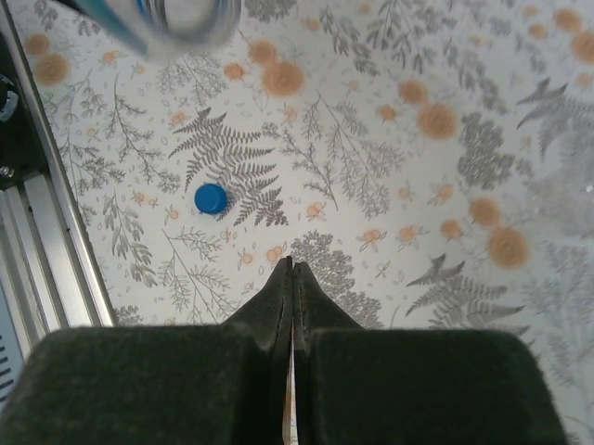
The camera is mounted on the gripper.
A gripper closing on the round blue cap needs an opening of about 3cm.
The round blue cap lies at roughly 37cm from the camera.
